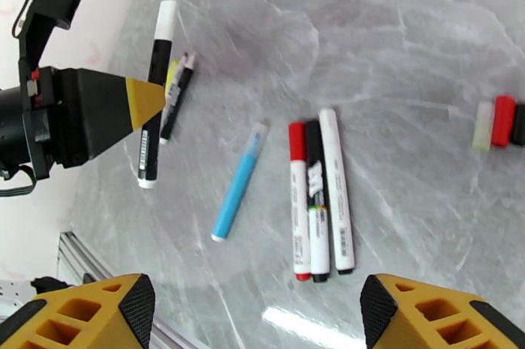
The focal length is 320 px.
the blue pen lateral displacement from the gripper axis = 1.2 cm left
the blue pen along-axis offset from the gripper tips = 21.9 cm
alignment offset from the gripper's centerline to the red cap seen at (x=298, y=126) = 3.8 cm right, 4.4 cm down
